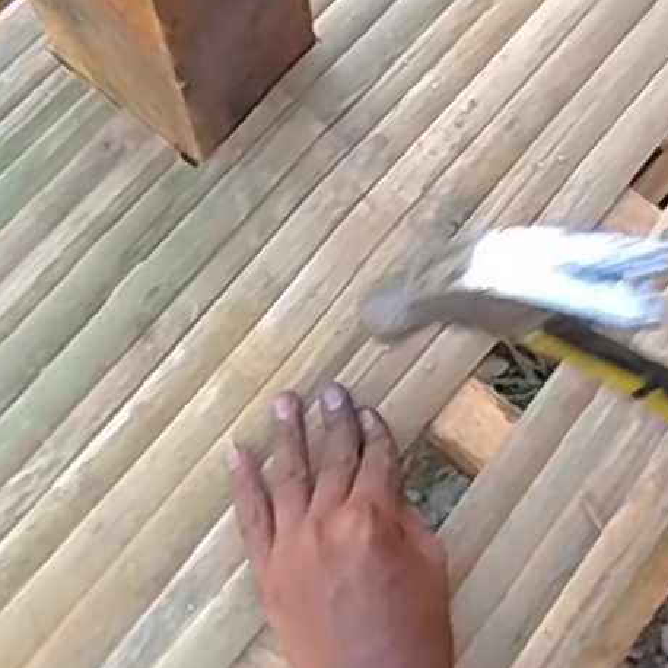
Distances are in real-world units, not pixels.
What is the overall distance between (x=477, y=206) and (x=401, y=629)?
0.231m

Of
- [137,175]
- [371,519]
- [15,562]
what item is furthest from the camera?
[137,175]

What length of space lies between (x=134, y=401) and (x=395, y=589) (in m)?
0.171

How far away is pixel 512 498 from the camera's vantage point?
515mm

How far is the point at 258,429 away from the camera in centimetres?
53.7

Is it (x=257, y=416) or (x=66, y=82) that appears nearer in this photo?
(x=257, y=416)

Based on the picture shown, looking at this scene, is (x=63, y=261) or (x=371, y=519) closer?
(x=371, y=519)

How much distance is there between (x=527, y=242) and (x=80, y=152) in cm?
33.5

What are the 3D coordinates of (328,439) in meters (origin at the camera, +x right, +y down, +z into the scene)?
(-0.002, 0.051, 0.524)

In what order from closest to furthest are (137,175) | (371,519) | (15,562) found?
(371,519)
(15,562)
(137,175)

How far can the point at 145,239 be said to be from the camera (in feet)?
1.868

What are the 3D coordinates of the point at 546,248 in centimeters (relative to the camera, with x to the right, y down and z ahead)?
(6.4, -2.6, 31.2)

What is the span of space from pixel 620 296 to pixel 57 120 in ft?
1.248

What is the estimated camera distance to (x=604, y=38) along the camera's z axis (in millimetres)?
593

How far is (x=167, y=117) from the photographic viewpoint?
554 mm

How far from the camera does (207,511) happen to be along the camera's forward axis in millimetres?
530

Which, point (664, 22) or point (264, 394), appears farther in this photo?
point (664, 22)

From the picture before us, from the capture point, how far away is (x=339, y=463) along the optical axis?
19.78 inches

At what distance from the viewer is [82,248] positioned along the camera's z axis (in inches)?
22.27

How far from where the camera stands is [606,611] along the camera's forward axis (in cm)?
48.9

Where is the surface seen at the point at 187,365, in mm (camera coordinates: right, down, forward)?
(-74, 15, 546)

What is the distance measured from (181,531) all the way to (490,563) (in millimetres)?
150

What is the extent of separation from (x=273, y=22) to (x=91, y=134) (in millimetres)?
125
